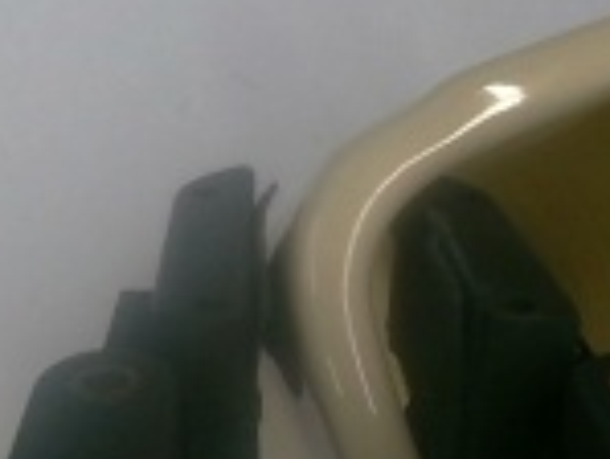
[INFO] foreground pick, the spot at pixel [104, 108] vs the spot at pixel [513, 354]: spot at pixel [513, 354]
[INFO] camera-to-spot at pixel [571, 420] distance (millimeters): 73
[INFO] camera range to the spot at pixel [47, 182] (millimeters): 182
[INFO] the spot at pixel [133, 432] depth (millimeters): 66
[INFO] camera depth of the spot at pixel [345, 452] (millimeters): 78
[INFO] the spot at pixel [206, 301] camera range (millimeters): 81
